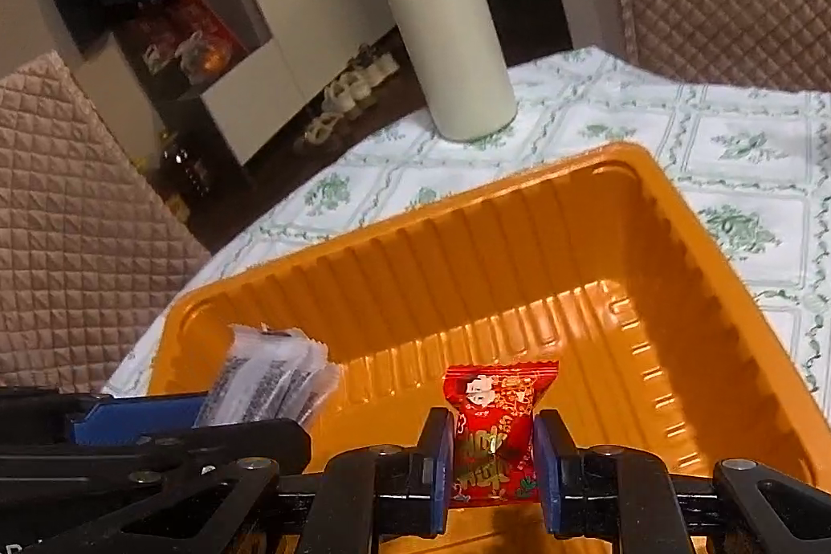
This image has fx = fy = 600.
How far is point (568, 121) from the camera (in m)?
0.426
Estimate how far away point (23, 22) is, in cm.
140.4
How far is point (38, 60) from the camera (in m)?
0.646
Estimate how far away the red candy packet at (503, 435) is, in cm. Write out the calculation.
True size ~ 3.5 cm
Endpoints: (500, 365), (507, 502)
Size in the image = sqrt((507 - 500)**2 + (502 - 365)**2) = 137 px
Distance from the camera = focal length * true size / size in the image = 600 * 3.5 / 137 = 15.3 cm
